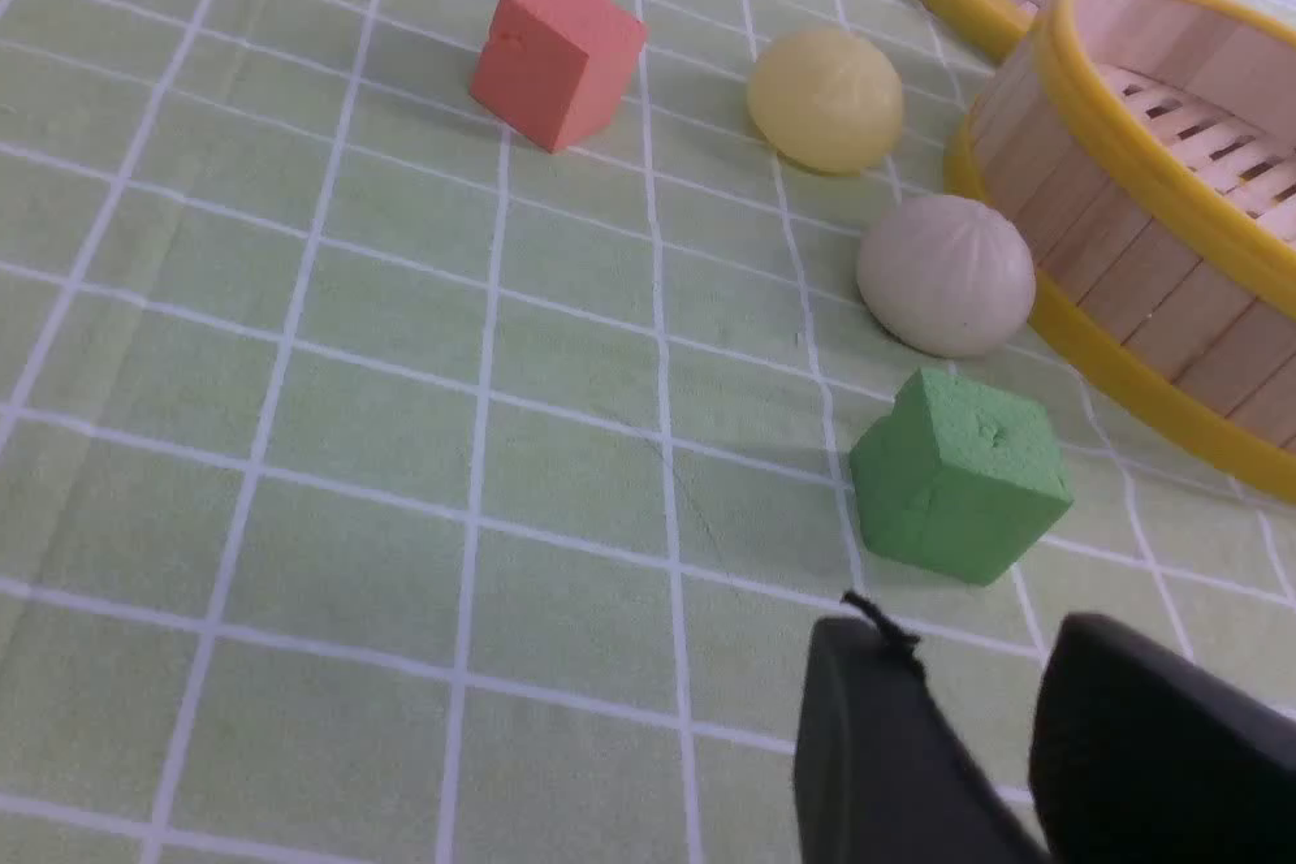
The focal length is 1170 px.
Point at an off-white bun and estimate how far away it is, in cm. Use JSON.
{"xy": [945, 273], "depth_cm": 33.7}
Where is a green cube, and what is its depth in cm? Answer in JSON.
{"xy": [958, 478], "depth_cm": 26.6}
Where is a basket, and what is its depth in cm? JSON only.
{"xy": [1145, 280], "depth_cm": 35.2}
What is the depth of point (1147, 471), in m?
0.347
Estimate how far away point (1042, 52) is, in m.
0.394
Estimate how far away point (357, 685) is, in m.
0.216
